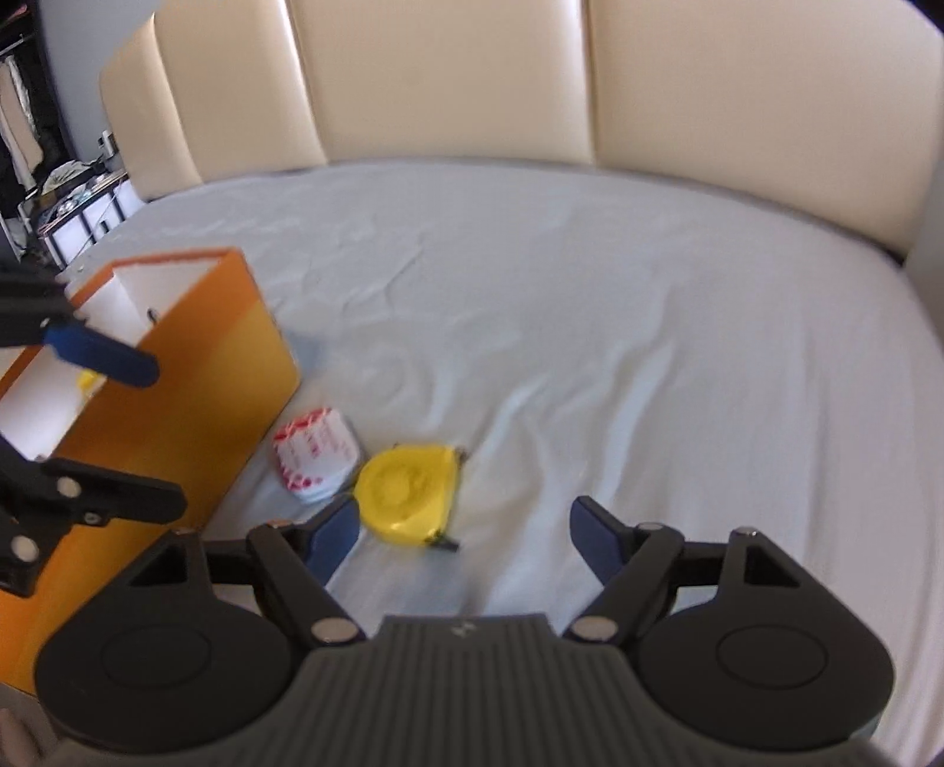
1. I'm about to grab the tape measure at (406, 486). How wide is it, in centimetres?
around 5.3 cm
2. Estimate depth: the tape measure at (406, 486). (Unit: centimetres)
around 21.8 cm
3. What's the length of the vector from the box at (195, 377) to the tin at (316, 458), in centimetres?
around 8.4 cm
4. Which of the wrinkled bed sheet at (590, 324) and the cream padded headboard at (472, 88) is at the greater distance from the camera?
the cream padded headboard
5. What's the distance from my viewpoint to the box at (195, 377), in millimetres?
around 211 mm
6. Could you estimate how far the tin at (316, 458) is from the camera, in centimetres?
around 23.8 cm
